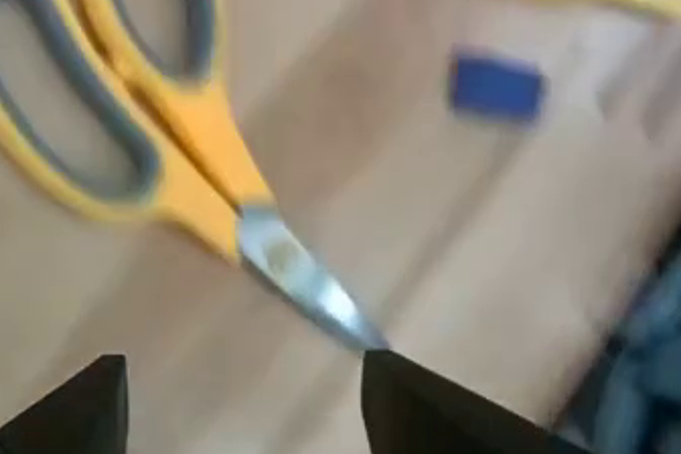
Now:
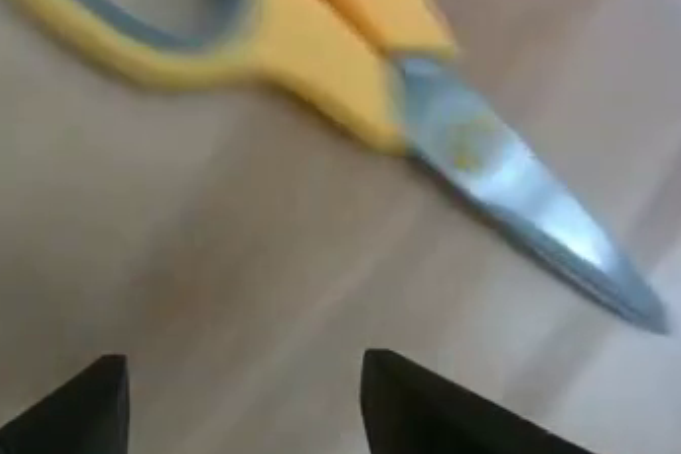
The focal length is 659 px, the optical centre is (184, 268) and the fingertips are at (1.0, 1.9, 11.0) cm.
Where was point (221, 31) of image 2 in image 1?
[139, 189]
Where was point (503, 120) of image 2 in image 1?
[298, 240]
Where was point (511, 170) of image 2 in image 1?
[303, 267]
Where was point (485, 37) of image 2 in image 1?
[293, 191]
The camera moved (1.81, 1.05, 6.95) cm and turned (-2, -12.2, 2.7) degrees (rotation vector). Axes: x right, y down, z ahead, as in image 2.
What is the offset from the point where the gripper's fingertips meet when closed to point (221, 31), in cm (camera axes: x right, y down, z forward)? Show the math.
Same point in image 1: (139, 189)
Lens distortion: small
With the camera's turn undone = (139, 189) rotated by (2, 12.2, -2.7) degrees = (276, 164)
Disparity in y = 164 - 31 = 133 px
Pixels from centre = 164 - 268 = -104 px
Depth = (focal length * move down - pixels from centre * move ahead) / disparity = (659 * 1.05 - (-104) * 6.95) / 133 = (691.95 - (-722.8)) / 133 = 1414.75 / 133 = 10.6 cm
Right of the camera = (x - centre x) * depth / focal length = (221 - 184) * 10.6 / 659 = 0.6 cm
Down from the camera = (y - centre y) * depth / focal length = (31 - 268) * 10.6 / 659 = -3.8 cm
From the fingertips = (right, down, depth) - fingertips = (0.6, -3.8, 10.6) - (1.0, 1.9, 11.0) = (-0.4, -5.7, -0.4) cm
Between the fingers? no
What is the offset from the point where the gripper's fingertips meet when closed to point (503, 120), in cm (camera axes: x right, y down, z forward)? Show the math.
Same point in image 1: (298, 240)
Lens distortion: small
With the camera's turn undone = (298, 240) rotated by (2, 12.2, -2.7) degrees = (449, 205)
Disparity in y = 205 - 120 = 85 px
Pixels from centre = 205 - 268 = -63 px
Depth = (focal length * move down - pixels from centre * move ahead) / disparity = (659 * 1.05 - (-63) * 6.95) / 85 = (691.95 - (-437.85)) / 85 = 1129.8 / 85 = 13.3 cm
Right of the camera = (x - centre x) * depth / focal length = (503 - 184) * 13.3 / 659 = 6.4 cm
Down from the camera = (y - centre y) * depth / focal length = (120 - 268) * 13.3 / 659 = -3.0 cm
From the fingertips = (right, down, depth) - fingertips = (6.4, -3.0, 13.3) - (1.0, 1.9, 11.0) = (5.4, -4.9, 2.3) cm
Between the fingers? no
